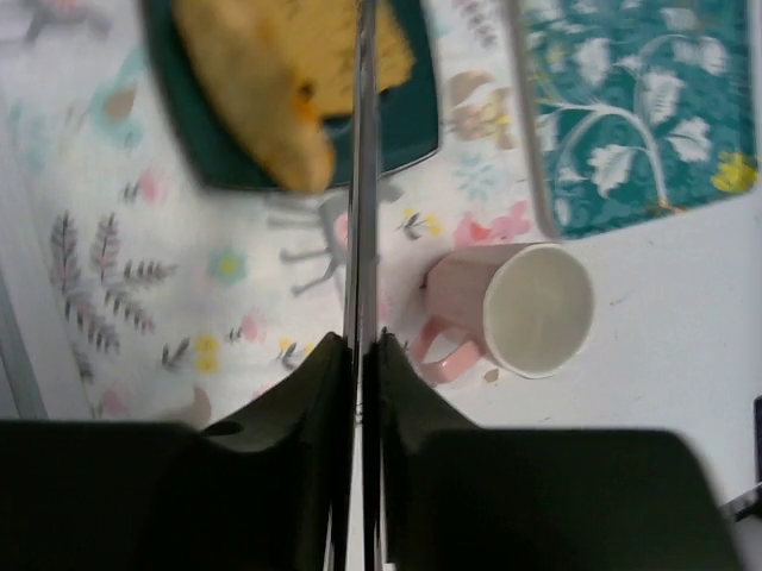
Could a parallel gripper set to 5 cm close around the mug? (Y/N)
N

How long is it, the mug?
It comes to about 10.9 cm.

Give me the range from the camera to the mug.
I'd estimate 28.7 cm.

